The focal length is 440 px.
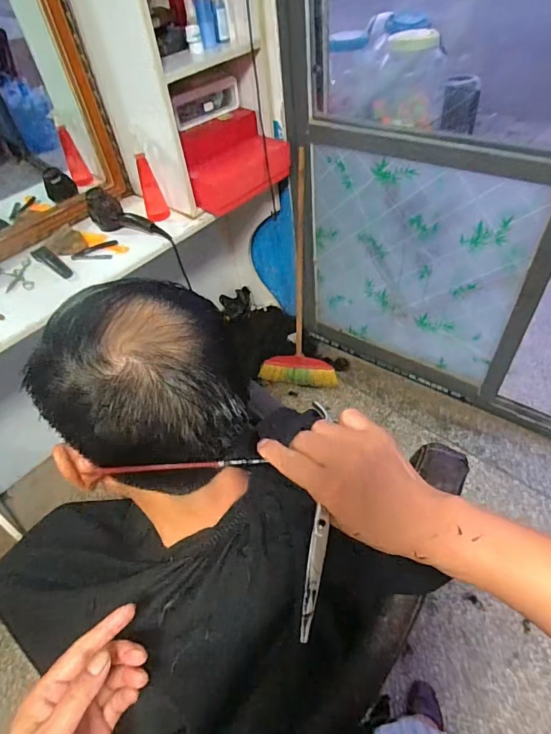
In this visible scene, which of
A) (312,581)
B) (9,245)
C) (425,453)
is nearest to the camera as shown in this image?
(312,581)

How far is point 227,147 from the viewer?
1.38m

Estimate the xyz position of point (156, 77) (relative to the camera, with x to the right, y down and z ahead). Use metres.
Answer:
(-0.290, -0.704, 1.059)

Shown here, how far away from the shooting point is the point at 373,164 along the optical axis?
1.30 m

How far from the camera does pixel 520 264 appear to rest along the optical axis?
1.20 meters

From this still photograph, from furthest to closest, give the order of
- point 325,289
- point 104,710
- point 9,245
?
point 325,289 → point 9,245 → point 104,710

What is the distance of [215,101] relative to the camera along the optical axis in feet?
4.32

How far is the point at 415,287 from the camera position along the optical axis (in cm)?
149.8

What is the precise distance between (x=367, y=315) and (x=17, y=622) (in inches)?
55.83

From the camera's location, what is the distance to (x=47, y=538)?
2.426ft

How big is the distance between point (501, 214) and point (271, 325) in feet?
3.50

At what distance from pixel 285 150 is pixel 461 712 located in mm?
1606

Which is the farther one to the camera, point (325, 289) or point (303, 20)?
point (325, 289)

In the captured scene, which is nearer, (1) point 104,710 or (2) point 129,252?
(1) point 104,710

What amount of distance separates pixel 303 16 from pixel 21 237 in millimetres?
996

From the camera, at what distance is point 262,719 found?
0.39 metres

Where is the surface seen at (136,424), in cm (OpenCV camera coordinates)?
(-10.0, 4.2, 31.4)

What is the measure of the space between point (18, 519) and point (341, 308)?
145.3cm

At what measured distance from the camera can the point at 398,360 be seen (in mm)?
1779

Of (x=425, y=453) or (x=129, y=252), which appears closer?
(x=425, y=453)

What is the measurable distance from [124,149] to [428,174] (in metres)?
0.91

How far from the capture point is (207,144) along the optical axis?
1364mm

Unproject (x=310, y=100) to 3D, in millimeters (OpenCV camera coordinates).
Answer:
(102, -783, 1279)
